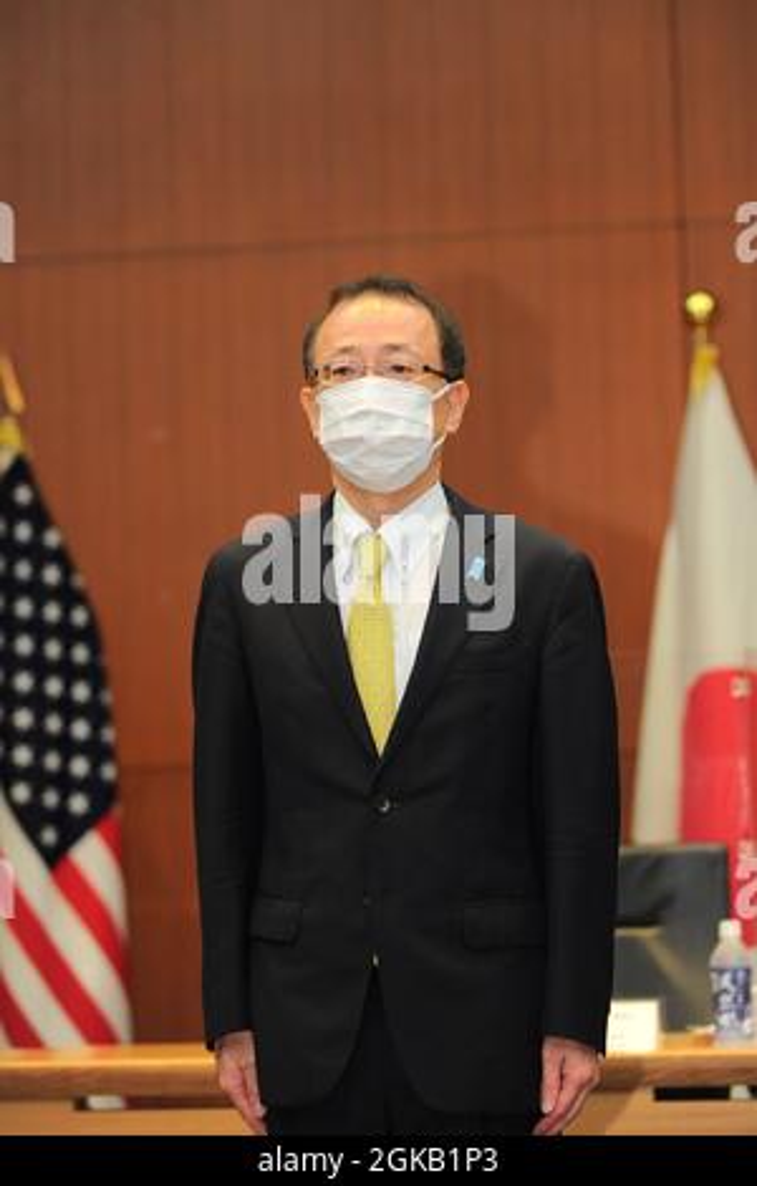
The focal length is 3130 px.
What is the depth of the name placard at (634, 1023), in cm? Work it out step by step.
Endpoints: (633, 998), (633, 1055)
Physical size ≈ 11.2 cm
Size in pixels = 1055 - 998 = 57 px
Distance = focal length · physical size / size in pixels = 3130 · 11.2 / 57 = 615.0 cm
